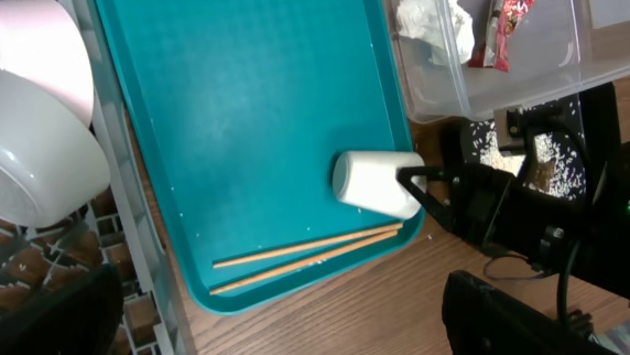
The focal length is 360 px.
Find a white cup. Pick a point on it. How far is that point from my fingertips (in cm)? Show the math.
Where the fingertips would meet: pixel (280, 284), depth ~ 9.5 cm
White cup: pixel (367, 187), depth ~ 38.2 cm
Forward = object depth - fingertip depth = 38.2 - 9.5 = 28.7 cm
Right of the fingertips ~ 8.9 cm
Down from the fingertips ~ -0.1 cm
Straight-line distance = sqrt(forward**2 + right**2 + down**2) = sqrt(28.7**2 + 8.9**2 + (-0.1)**2) = 30.0 cm
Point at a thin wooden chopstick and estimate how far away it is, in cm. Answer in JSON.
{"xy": [377, 238], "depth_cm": 45.1}
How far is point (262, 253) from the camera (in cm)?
41.3
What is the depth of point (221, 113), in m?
0.392
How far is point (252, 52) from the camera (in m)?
0.398
